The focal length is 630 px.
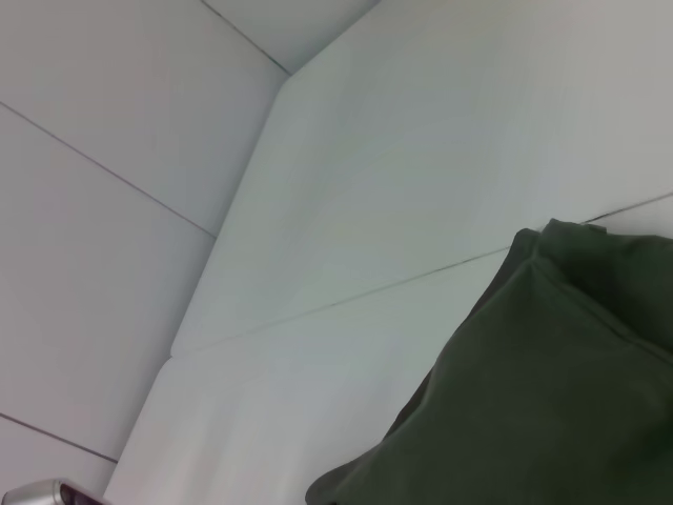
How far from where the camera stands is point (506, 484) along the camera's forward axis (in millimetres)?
374

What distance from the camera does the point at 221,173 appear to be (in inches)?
43.23

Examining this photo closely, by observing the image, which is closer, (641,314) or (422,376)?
(641,314)

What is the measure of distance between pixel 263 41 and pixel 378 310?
0.778m

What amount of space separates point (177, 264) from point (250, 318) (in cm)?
27.8

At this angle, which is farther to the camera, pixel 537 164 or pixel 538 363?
pixel 537 164

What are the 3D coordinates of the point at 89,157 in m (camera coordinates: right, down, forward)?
(-0.381, -0.147, 0.967)

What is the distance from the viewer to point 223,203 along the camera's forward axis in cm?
108.9

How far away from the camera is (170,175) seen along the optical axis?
1040mm

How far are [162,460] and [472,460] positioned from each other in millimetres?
499

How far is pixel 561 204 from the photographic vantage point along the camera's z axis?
466 millimetres

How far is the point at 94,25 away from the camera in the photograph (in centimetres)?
101.1

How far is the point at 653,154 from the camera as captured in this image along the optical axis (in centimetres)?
42.3

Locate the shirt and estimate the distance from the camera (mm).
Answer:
[526, 411], 388 mm

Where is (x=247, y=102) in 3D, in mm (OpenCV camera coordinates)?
(-173, -277, 1162)

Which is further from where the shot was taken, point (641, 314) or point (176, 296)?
point (176, 296)

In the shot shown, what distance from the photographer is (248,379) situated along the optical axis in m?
0.706

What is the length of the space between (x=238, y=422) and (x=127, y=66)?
2.107 ft
